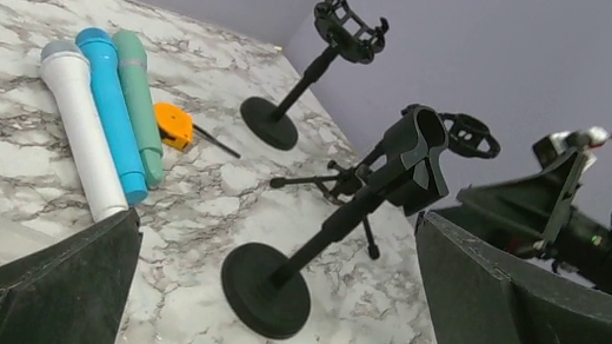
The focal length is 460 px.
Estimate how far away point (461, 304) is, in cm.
10.9
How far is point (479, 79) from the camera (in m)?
0.846
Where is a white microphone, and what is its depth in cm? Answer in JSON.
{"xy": [66, 74], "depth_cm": 46.2}
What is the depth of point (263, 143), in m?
0.712
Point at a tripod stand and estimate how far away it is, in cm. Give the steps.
Pixel: (265, 289)
Edge pixels: (237, 313), (439, 153)
Apparent size = √((439 − 237)² + (313 − 153)²) = 258 px
Actual size ≈ 24.2 cm
Distance from the camera = focal length × actual size / apparent size = 460 × 24.2 / 258 = 43.1 cm
